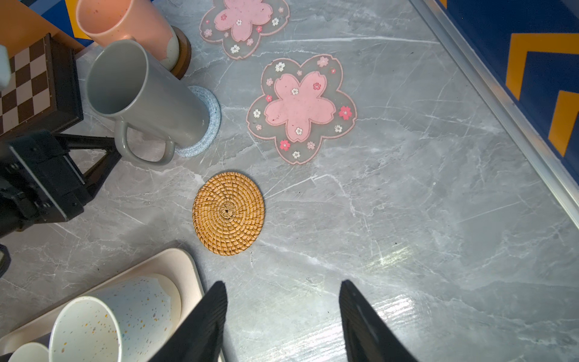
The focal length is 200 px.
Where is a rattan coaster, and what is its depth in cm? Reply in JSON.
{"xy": [228, 206], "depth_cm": 28.6}
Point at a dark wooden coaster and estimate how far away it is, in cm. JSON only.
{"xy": [179, 69], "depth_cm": 33.4}
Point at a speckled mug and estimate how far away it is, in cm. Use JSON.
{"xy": [117, 323], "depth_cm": 19.3}
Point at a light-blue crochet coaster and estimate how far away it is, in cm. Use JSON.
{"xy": [190, 151], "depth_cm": 31.2}
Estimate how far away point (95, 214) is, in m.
0.338
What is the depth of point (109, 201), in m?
0.336
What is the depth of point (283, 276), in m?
0.262
